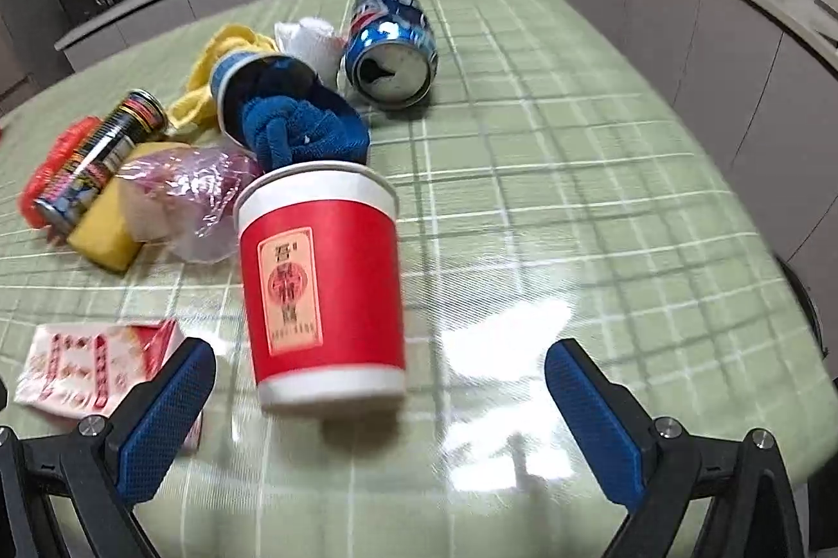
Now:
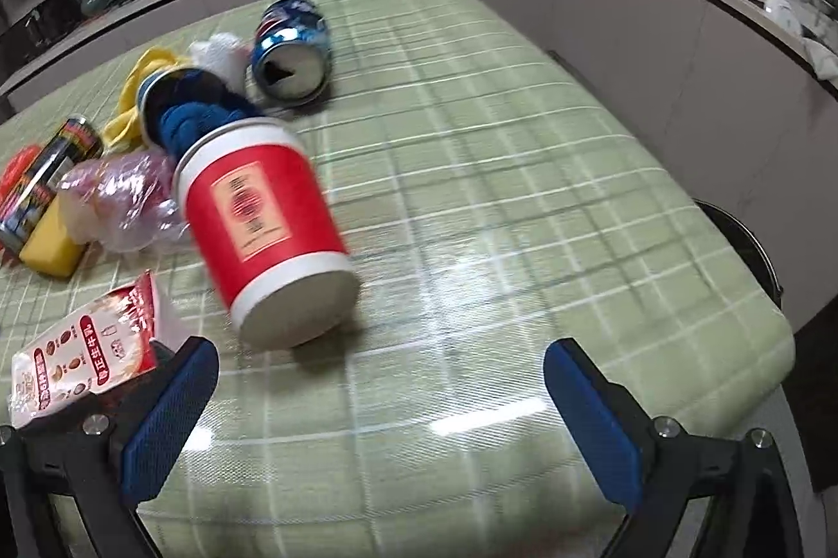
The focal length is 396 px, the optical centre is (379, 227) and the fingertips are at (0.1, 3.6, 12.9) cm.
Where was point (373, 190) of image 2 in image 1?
[478, 224]
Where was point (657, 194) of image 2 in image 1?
[751, 263]
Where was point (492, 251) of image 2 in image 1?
[600, 311]
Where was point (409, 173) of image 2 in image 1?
[516, 209]
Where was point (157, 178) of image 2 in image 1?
[240, 180]
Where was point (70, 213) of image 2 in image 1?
[131, 205]
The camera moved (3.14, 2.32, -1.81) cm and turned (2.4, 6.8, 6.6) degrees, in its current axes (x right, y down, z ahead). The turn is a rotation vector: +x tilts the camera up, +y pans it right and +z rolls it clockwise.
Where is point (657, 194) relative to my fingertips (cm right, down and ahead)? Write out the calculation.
Same point in image 1: (751, 263)
Lens distortion: too large to triangulate
Depth by eye: about 19.2 cm
Right of the camera: about 16.5 cm
Down from the camera: about -2.0 cm
Offset = (right, down, depth) - fingertips = (16.5, -2.0, 19.2) - (0.1, 3.6, 12.9) = (16.4, -5.6, 6.3) cm
If I closed now, would that point be between the fingertips? no
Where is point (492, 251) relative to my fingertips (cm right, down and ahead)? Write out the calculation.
Same point in image 1: (600, 311)
Lens distortion: too large to triangulate
Depth by eye: about 18.7 cm
Right of the camera: about 5.5 cm
Down from the camera: about 1.2 cm
Offset = (right, down, depth) - fingertips = (5.5, 1.2, 18.7) - (0.1, 3.6, 12.9) = (5.4, -2.4, 5.8) cm
If I closed now, would that point be between the fingertips? no
